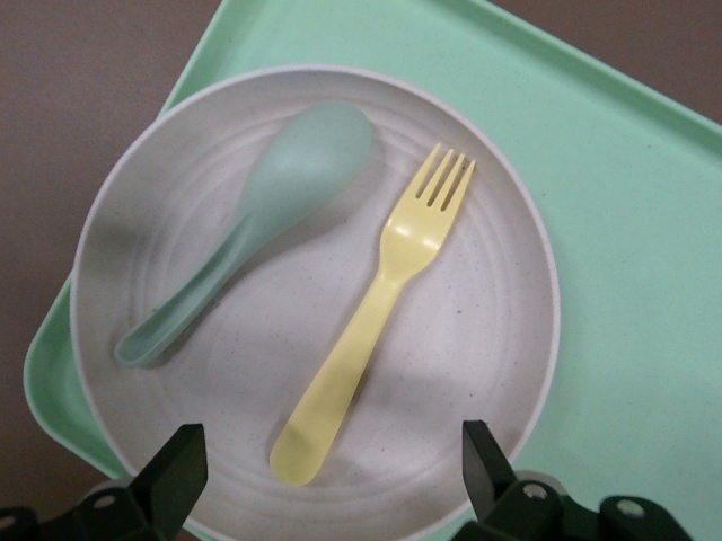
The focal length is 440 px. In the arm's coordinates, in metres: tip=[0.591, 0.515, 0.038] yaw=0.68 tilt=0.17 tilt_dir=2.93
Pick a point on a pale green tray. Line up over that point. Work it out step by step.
Pale green tray: at (617, 163)
Spot straight below the gripper: (346, 408)
Offset right in the image ≈ 0.122 m
Offset up in the image ≈ 0.106 m
Image right, in the arm's axes = (cos(yaw), sin(yaw)) = (cos(0.68), sin(0.68)) = (0.778, 0.629)
Image up, in the arm's axes = (-sin(yaw), cos(yaw)) = (-0.629, 0.778)
Move = offset right · image right + offset up · image up = 0.122 · (0.778, 0.629) + 0.106 · (-0.629, 0.778) = (0.028, 0.159) m
Target = tip + move = (0.591, 0.515) + (0.028, 0.159) = (0.619, 0.674) m
Distance to move = √(0.028² + 0.159²) = 0.161 m
Lined up to begin with (within 0.02 m)? 0.161 ≥ 0.02, so no
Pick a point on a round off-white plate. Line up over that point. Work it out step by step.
Round off-white plate: at (467, 346)
Spot straight below the gripper: (346, 408)
Offset right in the image ≈ 0.054 m
Offset up in the image ≈ 0.026 m
Image right, in the arm's axes = (cos(yaw), sin(yaw)) = (cos(0.68), sin(0.68)) = (0.778, 0.629)
Image up, in the arm's axes = (-sin(yaw), cos(yaw)) = (-0.629, 0.778)
Move = offset right · image right + offset up · image up = 0.054 · (0.778, 0.629) + 0.026 · (-0.629, 0.778) = (0.026, 0.054) m
Target = tip + move = (0.591, 0.515) + (0.026, 0.054) = (0.617, 0.569) m
Distance to move = √(0.026² + 0.054²) = 0.060 m
Lined up to begin with (within 0.02 m)? 0.060 ≥ 0.02, so no
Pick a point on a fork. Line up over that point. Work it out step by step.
Fork: at (422, 216)
Spot straight below the gripper: (346, 408)
Offset right in the image ≈ 0.035 m
Offset up in the image ≈ 0.083 m
Image right, in the arm's axes = (cos(yaw), sin(yaw)) = (cos(0.68), sin(0.68)) = (0.778, 0.629)
Image up, in the arm's axes = (-sin(yaw), cos(yaw)) = (-0.629, 0.778)
Move = offset right · image right + offset up · image up = 0.035 · (0.778, 0.629) + 0.083 · (-0.629, 0.778) = (-0.025, 0.087) m
Target = tip + move = (0.591, 0.515) + (-0.025, 0.087) = (0.566, 0.602) m
Distance to move = √((-0.025)² + 0.087²) = 0.091 m
Lined up to begin with (within 0.02 m)? 0.091 ≥ 0.02, so no
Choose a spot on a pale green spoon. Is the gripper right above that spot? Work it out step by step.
Pale green spoon: at (319, 152)
Spot straight below the gripper: (346, 408)
Offset right in the image ≈ -0.006 m
Offset up in the image ≈ 0.107 m
Image right, in the arm's axes = (cos(yaw), sin(yaw)) = (cos(0.68), sin(0.68)) = (0.778, 0.629)
Image up, in the arm's axes = (-sin(yaw), cos(yaw)) = (-0.629, 0.778)
Move = offset right · image right + offset up · image up = -0.006 · (0.778, 0.629) + 0.107 · (-0.629, 0.778) = (-0.072, 0.079) m
Target = tip + move = (0.591, 0.515) + (-0.072, 0.079) = (0.519, 0.594) m
Distance to move = √((-0.072)² + 0.079²) = 0.107 m
Lined up (within 0.02 m)? 0.107 ≥ 0.02, so no
